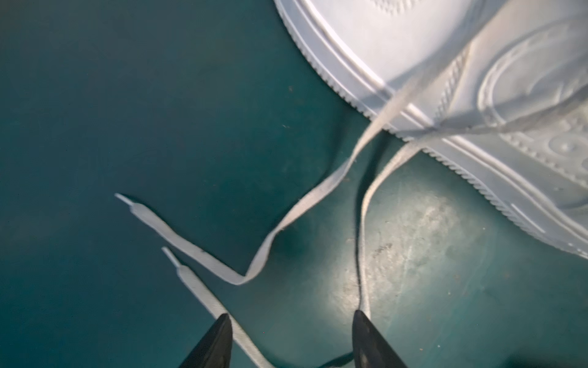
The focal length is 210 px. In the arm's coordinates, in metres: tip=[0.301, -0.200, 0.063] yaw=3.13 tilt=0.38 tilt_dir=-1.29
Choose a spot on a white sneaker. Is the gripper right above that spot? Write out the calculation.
White sneaker: pixel (364, 41)
Going straight down, the gripper lands at: (296, 270)
Gap right in the picture ≈ 0.034 m
Gap up in the picture ≈ 0.119 m
Picture right, in the arm's axes = (cos(yaw), sin(yaw)) = (cos(3.13), sin(3.13)) = (-1.000, 0.012)
Picture up, in the arm's axes = (-sin(yaw), cos(yaw)) = (-0.012, -1.000)
Move = gap right * picture right + gap up * picture up = 0.034 * (-1.000, 0.012) + 0.119 * (-0.012, -1.000) = (-0.035, -0.119) m
New position = tip + move = (0.301, -0.200) + (-0.035, -0.119) = (0.266, -0.319) m
Length of the move = sqrt((-0.035)^2 + (-0.119)^2) = 0.124 m
Lined up (within 0.02 m)? 0.124 >= 0.02, so no
